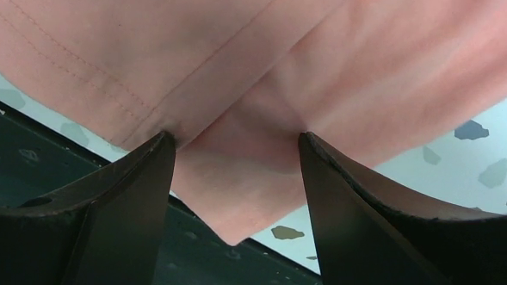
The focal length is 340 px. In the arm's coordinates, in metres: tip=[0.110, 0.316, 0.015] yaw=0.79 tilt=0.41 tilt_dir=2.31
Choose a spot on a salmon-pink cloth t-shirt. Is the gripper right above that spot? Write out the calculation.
Salmon-pink cloth t-shirt: at (236, 20)
Going straight down, the gripper lands at: (235, 139)
Offset right in the image ≈ 0.001 m
Offset up in the image ≈ 0.053 m
Image right, in the arm's axes = (cos(yaw), sin(yaw)) = (cos(0.79), sin(0.79)) = (0.704, 0.710)
Image up, in the arm's axes = (-sin(yaw), cos(yaw)) = (-0.710, 0.704)
Move = offset right × image right + offset up × image up = 0.001 × (0.704, 0.710) + 0.053 × (-0.710, 0.704) = (-0.037, 0.038) m
Target = tip + move = (0.110, 0.316) + (-0.037, 0.038) = (0.073, 0.354) m
Length of the move = √((-0.037)² + 0.038²) = 0.053 m
Lined up (within 0.02 m)? 0.053 ≥ 0.02, so no
